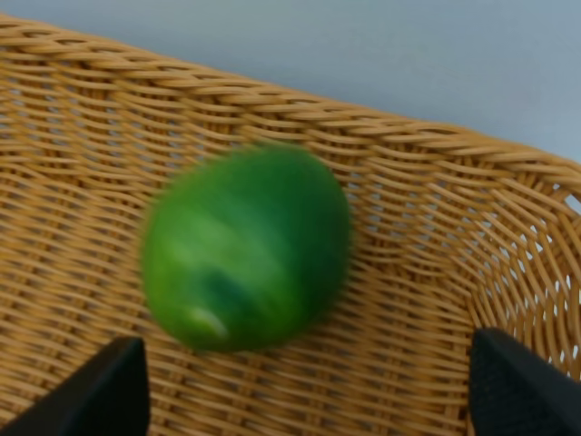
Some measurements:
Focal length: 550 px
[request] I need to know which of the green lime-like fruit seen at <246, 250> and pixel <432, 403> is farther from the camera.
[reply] Pixel <432, 403>.
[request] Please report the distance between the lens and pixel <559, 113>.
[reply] 196 mm.
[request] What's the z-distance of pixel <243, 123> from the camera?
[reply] 205 mm.
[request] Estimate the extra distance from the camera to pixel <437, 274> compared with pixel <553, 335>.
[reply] 46 mm.
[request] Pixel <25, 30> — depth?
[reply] 202 mm.
